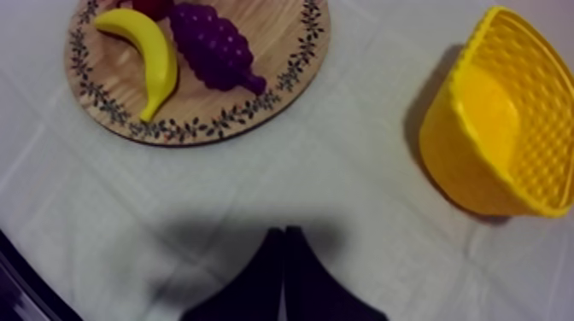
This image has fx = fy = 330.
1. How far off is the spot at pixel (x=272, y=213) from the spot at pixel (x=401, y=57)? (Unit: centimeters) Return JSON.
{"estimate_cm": 23.5}
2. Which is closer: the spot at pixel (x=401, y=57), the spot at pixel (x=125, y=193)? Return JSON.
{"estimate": "spot at pixel (x=125, y=193)"}
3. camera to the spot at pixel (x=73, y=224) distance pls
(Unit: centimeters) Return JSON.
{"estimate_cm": 25.6}
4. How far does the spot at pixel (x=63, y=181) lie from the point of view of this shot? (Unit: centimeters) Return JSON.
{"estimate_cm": 26.3}
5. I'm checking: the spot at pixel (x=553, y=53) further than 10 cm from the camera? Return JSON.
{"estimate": true}
